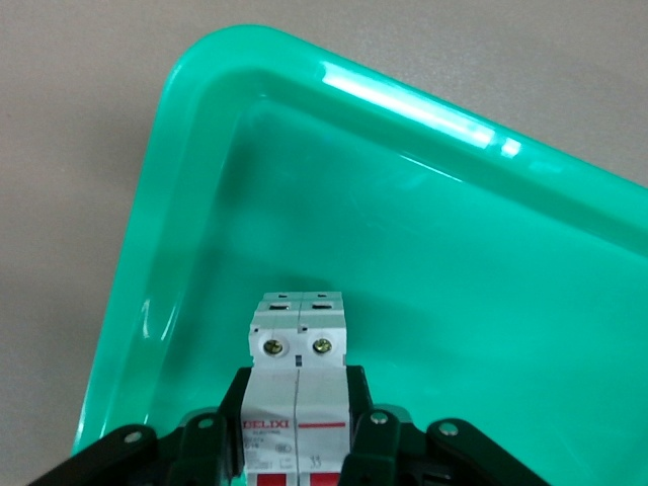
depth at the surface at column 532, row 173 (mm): 153
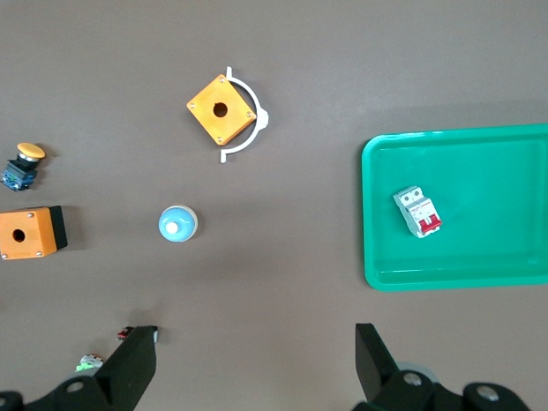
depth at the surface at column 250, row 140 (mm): 555
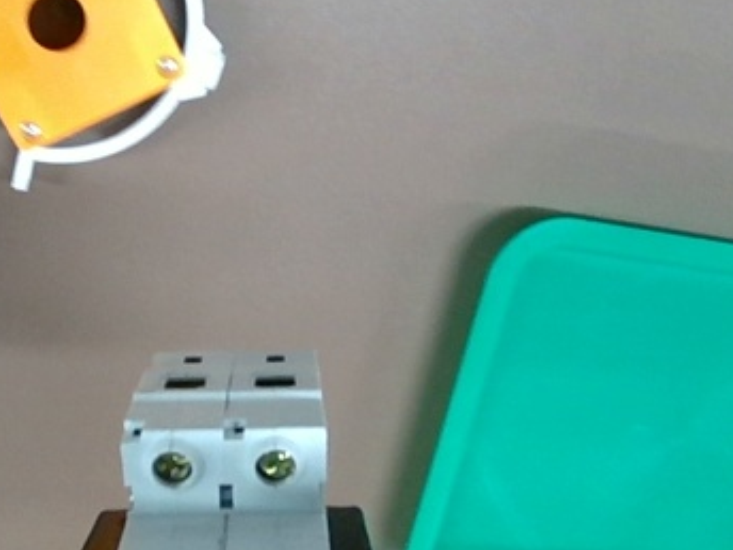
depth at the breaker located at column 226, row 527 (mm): 141
